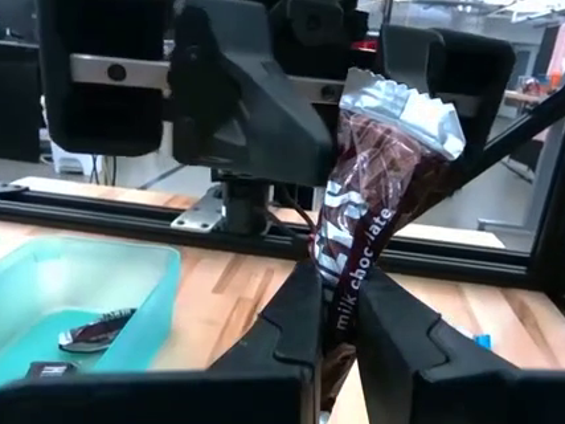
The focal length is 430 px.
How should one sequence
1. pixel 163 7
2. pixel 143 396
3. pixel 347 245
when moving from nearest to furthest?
pixel 143 396 < pixel 347 245 < pixel 163 7

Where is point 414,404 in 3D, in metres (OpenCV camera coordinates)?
(0.021, 0.030, 0.066)

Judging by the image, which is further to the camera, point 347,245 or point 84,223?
point 84,223

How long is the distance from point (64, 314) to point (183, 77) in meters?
0.30

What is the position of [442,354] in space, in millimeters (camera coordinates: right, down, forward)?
(24, 21, 62)

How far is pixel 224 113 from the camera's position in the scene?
145mm

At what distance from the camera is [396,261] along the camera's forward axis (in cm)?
49.4

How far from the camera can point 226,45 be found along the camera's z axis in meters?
0.14

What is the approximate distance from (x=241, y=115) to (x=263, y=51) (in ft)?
0.08

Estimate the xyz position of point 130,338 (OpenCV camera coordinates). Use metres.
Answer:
(-0.092, 0.077, 0.264)

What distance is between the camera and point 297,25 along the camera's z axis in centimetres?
17.2

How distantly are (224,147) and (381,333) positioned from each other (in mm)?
90

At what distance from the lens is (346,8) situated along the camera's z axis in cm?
18.0

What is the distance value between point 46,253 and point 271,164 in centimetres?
31.2

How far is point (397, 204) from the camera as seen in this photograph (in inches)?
3.49

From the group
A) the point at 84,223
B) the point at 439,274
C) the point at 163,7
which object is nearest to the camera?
the point at 163,7

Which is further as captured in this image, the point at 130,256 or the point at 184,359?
the point at 130,256

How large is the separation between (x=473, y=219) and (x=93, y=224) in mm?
2802

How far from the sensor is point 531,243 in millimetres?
502

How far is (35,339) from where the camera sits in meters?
0.34

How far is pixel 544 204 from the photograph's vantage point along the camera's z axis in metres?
0.46

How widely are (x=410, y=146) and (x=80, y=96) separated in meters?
0.13

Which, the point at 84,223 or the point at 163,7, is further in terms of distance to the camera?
the point at 84,223
